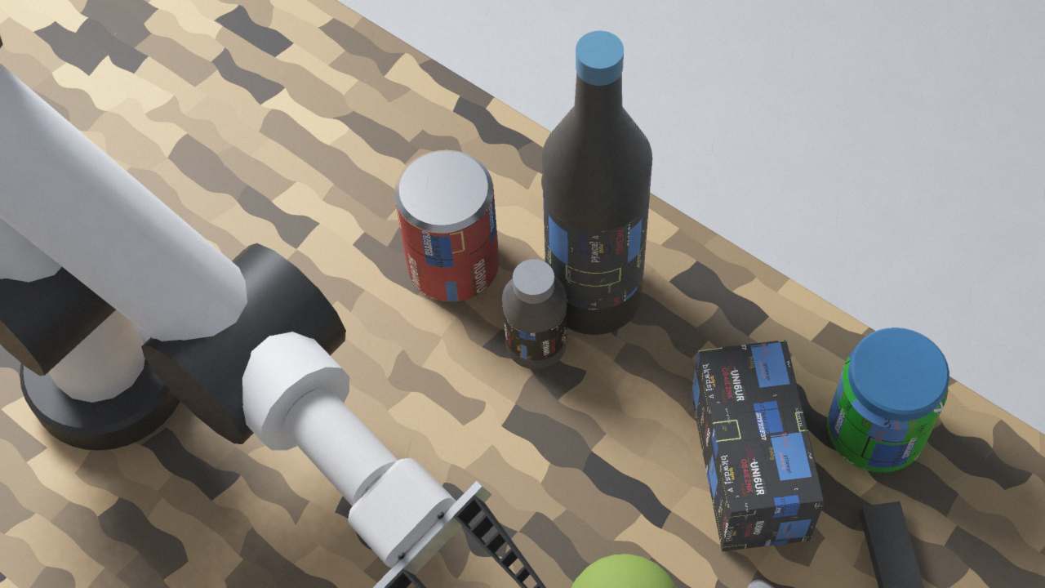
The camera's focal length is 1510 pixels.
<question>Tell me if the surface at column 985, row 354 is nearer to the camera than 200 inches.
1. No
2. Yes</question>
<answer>2. Yes</answer>
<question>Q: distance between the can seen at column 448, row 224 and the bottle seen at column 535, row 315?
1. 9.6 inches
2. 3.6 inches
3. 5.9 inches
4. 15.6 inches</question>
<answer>2. 3.6 inches</answer>
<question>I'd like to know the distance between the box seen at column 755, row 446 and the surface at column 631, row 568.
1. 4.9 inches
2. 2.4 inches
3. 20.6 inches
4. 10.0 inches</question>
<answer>1. 4.9 inches</answer>
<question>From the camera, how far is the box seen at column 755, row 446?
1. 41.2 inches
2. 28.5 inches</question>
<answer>1. 41.2 inches</answer>
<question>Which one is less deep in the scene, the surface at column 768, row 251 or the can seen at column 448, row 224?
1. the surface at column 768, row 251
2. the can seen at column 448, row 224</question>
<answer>2. the can seen at column 448, row 224</answer>
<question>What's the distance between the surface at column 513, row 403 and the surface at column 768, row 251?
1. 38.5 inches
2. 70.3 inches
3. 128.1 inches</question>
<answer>1. 38.5 inches</answer>
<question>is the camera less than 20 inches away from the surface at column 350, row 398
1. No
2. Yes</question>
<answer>1. No</answer>
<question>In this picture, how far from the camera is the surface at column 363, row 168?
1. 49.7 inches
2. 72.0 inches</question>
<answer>1. 49.7 inches</answer>
